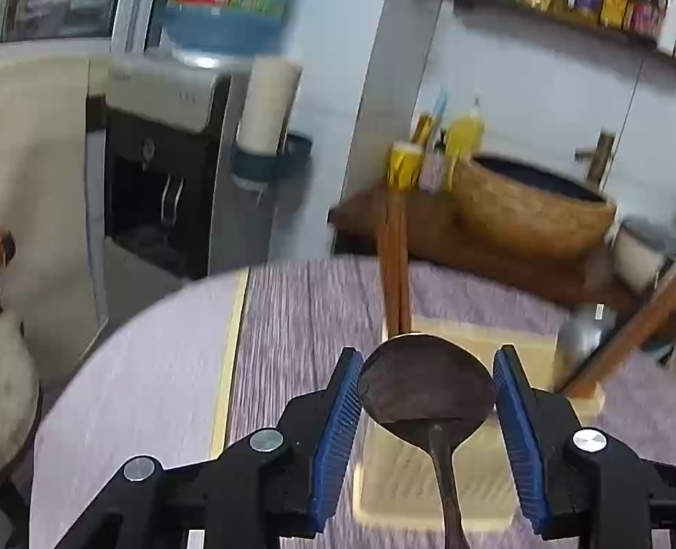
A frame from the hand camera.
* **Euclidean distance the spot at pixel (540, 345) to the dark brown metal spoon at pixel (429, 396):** 21 cm
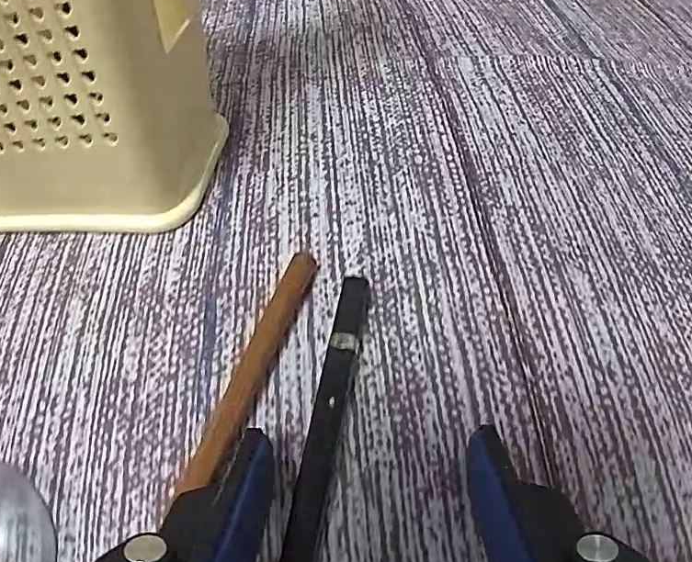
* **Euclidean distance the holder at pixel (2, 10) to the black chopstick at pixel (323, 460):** 14 cm
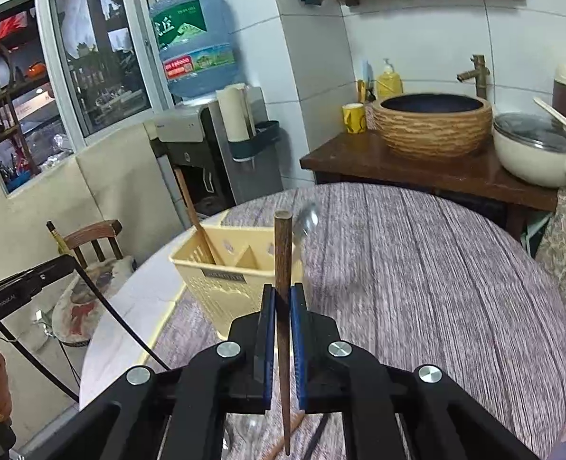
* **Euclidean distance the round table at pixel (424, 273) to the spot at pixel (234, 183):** 71 cm
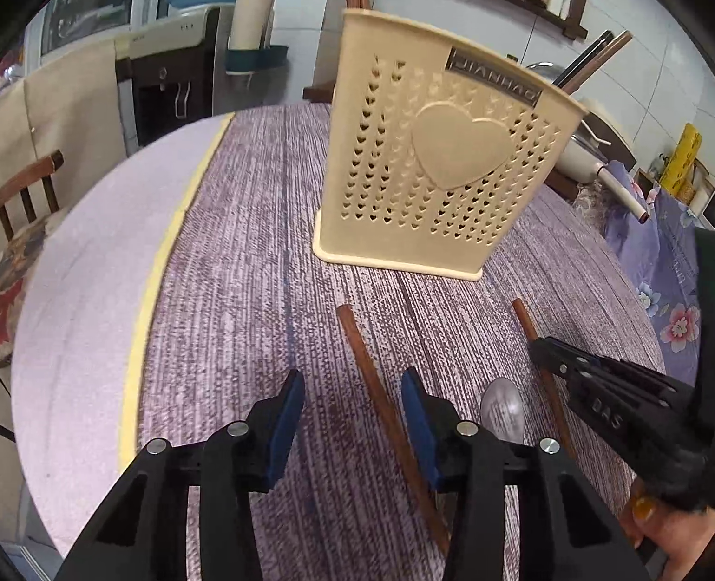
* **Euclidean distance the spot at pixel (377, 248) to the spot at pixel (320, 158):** 17 cm
